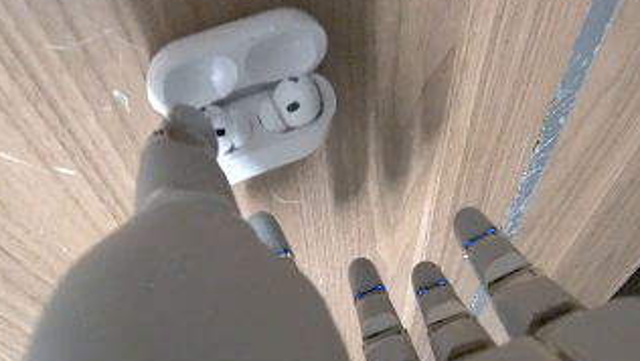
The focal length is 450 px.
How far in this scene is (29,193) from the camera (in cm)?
16.5

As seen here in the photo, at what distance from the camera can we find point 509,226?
339mm

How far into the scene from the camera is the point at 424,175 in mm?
252

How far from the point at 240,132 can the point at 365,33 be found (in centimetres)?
5.8

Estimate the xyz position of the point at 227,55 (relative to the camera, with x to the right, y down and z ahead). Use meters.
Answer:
(-0.029, -0.035, 0.151)

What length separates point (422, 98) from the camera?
0.21 m

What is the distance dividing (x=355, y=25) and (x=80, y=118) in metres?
0.10

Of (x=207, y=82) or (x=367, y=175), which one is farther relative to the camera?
(x=367, y=175)

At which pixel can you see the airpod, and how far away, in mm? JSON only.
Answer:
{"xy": [274, 104], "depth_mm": 170}

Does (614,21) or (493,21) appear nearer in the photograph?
(493,21)

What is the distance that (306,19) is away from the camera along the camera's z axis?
0.517 ft

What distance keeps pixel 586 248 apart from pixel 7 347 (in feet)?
1.55

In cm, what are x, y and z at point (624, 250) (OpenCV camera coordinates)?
(33.5, 7.2, 48.7)

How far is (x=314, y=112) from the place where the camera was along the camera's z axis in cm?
17.6

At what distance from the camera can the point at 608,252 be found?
1.545 ft

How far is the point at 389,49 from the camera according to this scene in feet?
0.62

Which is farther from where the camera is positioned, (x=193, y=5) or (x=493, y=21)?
(x=493, y=21)

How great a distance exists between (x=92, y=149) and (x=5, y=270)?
0.220 ft
